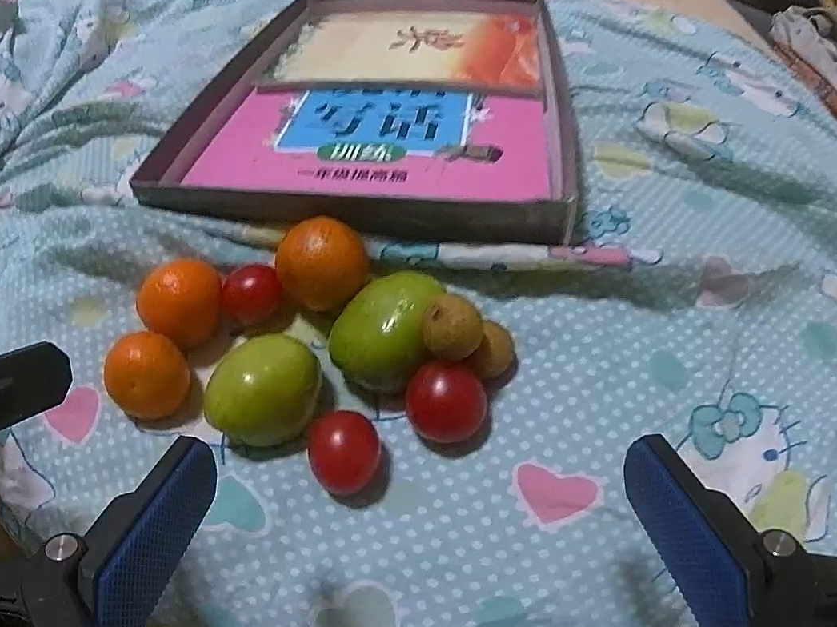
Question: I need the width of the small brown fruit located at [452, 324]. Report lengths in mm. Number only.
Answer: 21

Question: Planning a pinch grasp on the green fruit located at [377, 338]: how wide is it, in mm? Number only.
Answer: 53

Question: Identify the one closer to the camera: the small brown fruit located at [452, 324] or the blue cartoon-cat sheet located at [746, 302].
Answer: small brown fruit

